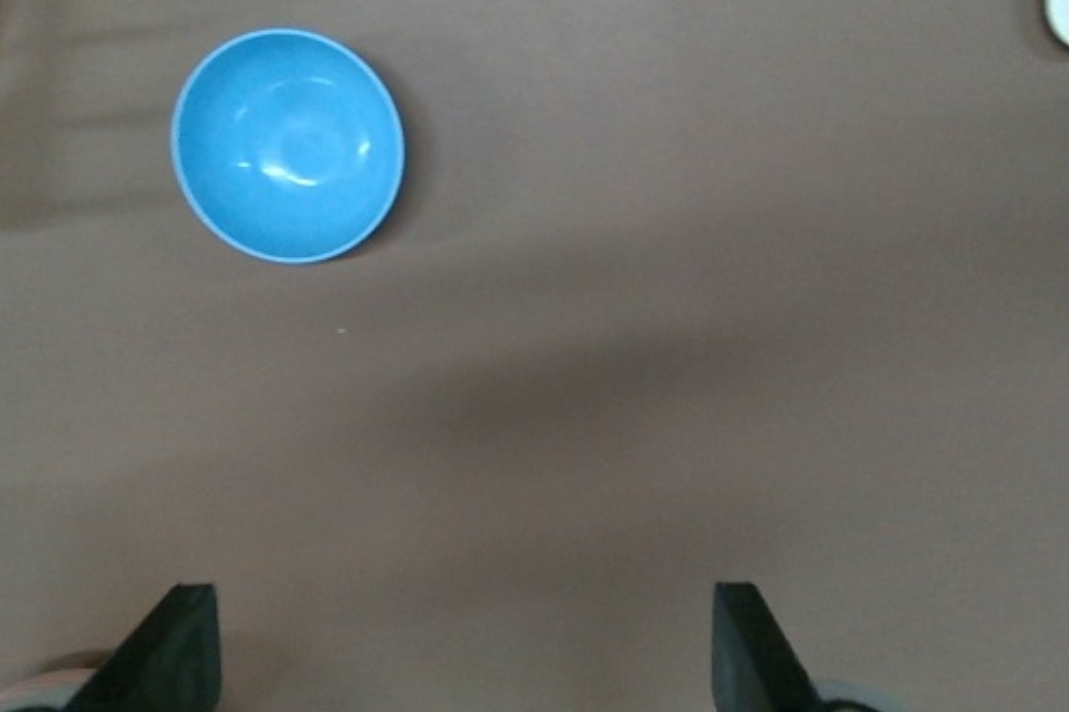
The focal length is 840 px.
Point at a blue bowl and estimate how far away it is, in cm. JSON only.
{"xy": [288, 146], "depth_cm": 52.1}
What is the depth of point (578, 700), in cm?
61.6
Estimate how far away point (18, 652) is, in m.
0.618
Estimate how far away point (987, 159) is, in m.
0.526
